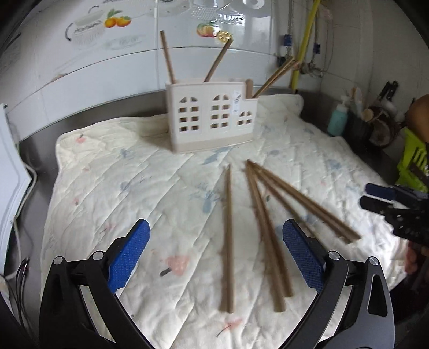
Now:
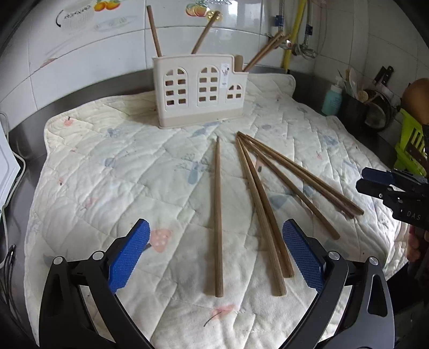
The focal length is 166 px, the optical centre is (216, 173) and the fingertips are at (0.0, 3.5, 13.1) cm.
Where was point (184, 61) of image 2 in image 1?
[197, 89]
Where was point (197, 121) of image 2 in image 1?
[209, 146]
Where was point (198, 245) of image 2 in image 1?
[213, 270]
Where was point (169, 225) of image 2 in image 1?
[187, 252]
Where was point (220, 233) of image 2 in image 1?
[232, 257]
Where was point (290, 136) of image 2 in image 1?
[297, 162]
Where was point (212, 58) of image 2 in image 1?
[225, 85]
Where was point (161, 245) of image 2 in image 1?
[180, 270]
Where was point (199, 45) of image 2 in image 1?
[212, 73]
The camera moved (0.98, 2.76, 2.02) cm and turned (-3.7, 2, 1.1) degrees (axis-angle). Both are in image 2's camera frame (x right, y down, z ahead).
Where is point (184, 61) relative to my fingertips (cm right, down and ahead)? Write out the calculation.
Match in image 1: (197, 89)
Lens distortion: too large to triangulate
Depth by eye: about 23.3 cm
Right of the camera: about -5.5 cm
Down from the camera: about -19.2 cm
From the fingertips = (right, down, depth) - fingertips = (-5.5, -19.2, 23.3) - (0.0, 3.5, 13.1) = (-5.5, -22.7, 10.2) cm
If I closed now, would that point be between the fingertips? no
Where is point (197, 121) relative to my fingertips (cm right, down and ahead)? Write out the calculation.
Match in image 1: (209, 146)
Lens distortion: too large to triangulate
Depth by eye: about 32.5 cm
Right of the camera: about -3.9 cm
Down from the camera: about -10.7 cm
From the fingertips = (right, down, depth) - fingertips = (-3.9, -10.7, 32.5) - (0.0, 3.5, 13.1) = (-3.9, -14.2, 19.4) cm
If I closed now, would that point be between the fingertips? no
